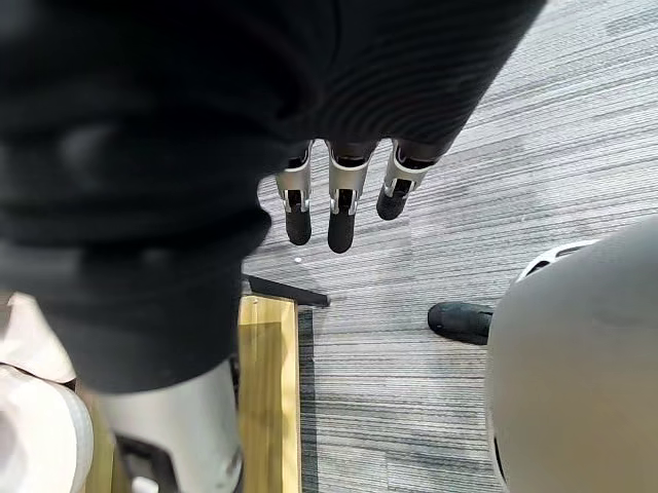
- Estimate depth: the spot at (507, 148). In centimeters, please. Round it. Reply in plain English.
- The spot at (507, 148) is at a depth of 56 centimeters.
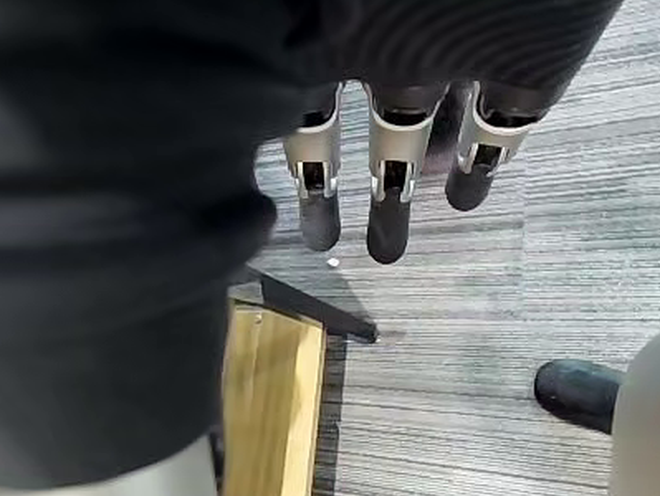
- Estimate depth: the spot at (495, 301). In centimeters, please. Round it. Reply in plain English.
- The spot at (495, 301) is at a depth of 59 centimeters.
